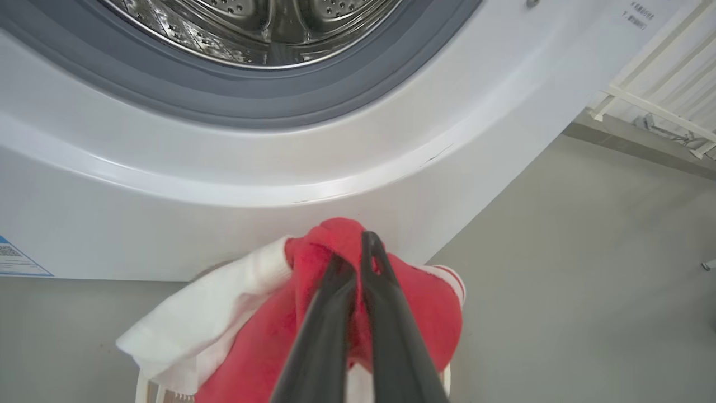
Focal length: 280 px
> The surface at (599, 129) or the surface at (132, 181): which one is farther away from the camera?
surface at (599, 129)
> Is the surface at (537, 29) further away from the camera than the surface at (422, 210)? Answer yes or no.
no
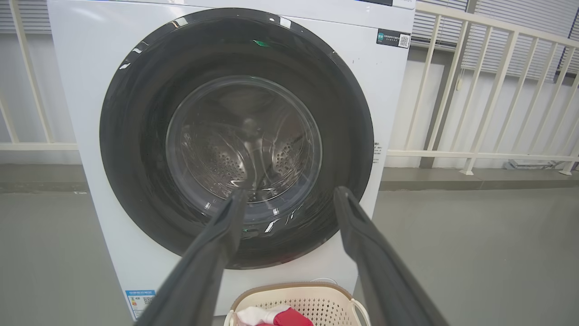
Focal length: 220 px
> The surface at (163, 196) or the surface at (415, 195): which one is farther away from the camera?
surface at (415, 195)
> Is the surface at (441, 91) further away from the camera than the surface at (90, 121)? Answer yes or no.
yes
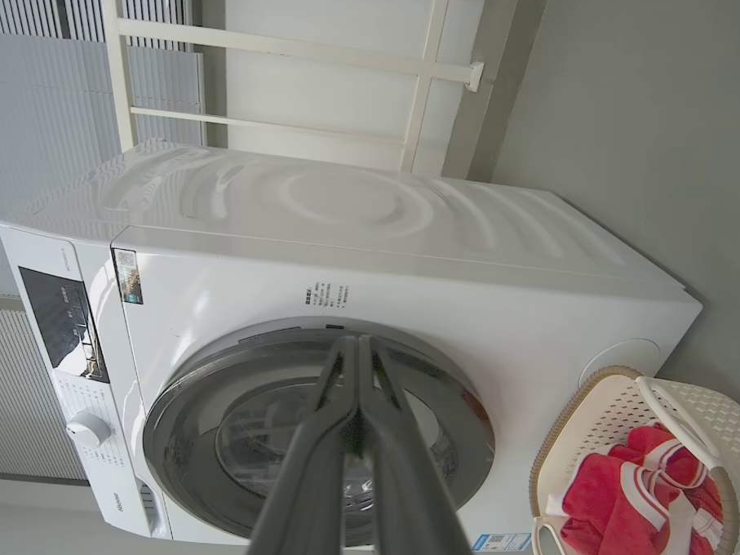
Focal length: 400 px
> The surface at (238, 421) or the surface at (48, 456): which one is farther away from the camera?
surface at (48, 456)
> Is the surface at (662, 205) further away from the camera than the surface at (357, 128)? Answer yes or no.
no
